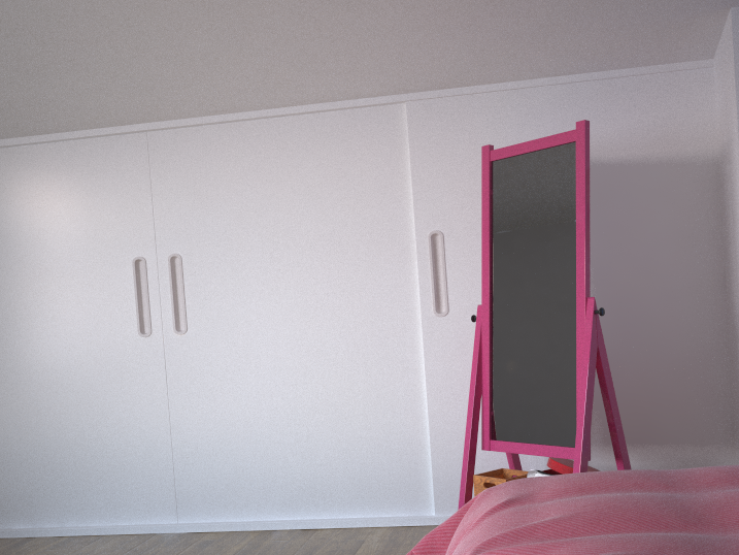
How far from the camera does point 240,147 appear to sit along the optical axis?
390 cm

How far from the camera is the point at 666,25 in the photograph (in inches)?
129

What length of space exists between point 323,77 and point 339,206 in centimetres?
53

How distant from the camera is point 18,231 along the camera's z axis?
4.09 meters

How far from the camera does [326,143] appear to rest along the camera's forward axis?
3832 mm

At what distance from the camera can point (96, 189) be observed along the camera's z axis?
13.2 feet

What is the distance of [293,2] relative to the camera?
121 inches

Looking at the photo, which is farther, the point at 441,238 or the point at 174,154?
the point at 174,154

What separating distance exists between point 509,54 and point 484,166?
42 cm

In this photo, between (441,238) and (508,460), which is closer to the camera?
(508,460)

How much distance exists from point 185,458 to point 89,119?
149cm

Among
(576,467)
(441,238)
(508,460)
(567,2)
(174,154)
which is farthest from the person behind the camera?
(174,154)

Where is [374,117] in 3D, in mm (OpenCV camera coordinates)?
(22, -654, 3796)

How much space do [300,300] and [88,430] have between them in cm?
112

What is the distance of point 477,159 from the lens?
369 centimetres

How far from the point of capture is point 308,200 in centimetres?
384

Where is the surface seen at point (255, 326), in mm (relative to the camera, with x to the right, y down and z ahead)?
(-485, 209, 3874)

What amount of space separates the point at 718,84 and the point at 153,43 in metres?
2.08

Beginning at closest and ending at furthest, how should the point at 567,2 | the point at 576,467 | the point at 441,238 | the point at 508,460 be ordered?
the point at 576,467
the point at 567,2
the point at 508,460
the point at 441,238

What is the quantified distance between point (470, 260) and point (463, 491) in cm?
94

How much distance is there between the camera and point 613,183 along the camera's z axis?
359cm

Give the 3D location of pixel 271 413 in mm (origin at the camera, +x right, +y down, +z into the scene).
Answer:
(-416, 576, 3853)

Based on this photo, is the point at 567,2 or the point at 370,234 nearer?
the point at 567,2
